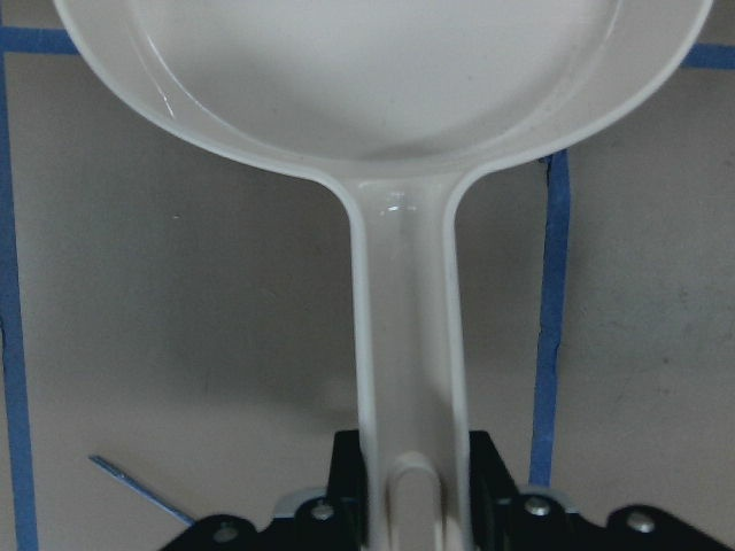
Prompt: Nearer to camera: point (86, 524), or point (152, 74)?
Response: point (152, 74)

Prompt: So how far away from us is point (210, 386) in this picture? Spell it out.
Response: twenty-four centimetres

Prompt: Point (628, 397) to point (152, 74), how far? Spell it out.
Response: twenty-four centimetres

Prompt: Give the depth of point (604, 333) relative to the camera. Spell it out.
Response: twenty-four centimetres

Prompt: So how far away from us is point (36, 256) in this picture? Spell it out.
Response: twenty-three centimetres

